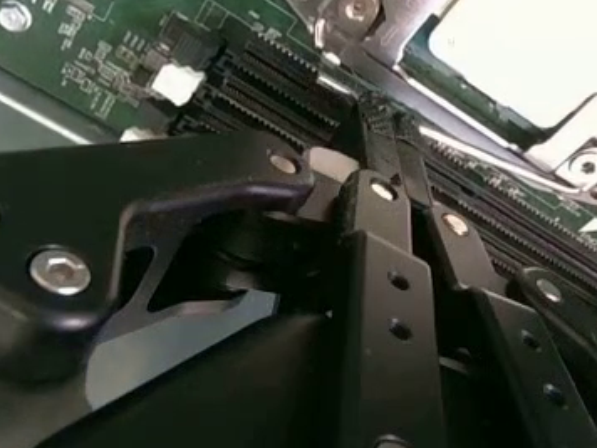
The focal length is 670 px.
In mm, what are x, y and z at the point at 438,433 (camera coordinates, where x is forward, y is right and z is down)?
(70, 15, 22)

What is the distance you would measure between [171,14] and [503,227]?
102 millimetres

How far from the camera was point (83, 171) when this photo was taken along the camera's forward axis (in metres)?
0.086

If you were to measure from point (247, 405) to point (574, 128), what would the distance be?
0.114 meters

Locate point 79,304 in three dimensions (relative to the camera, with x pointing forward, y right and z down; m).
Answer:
(0.069, -0.022, 0.008)

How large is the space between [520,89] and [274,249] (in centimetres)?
7.3

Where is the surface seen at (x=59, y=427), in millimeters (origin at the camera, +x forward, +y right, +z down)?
(69, -24, 20)

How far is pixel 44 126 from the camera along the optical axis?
16.9cm

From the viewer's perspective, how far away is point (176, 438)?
65 mm

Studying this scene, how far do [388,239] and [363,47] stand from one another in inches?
2.35

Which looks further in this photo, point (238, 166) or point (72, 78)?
point (72, 78)

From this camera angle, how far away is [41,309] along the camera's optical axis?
0.067 m

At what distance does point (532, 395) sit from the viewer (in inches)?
3.21

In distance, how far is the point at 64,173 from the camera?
0.278 ft

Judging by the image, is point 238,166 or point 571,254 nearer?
point 238,166

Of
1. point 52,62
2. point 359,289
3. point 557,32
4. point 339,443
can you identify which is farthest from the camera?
point 52,62

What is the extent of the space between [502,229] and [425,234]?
0.217ft

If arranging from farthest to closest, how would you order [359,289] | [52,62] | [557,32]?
[52,62]
[557,32]
[359,289]

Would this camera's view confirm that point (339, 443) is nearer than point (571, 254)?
Yes

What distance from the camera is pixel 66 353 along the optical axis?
0.070 m

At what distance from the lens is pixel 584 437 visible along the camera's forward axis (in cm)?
7.9

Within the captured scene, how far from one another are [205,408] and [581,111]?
118 mm

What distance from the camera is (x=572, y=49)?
0.457 ft
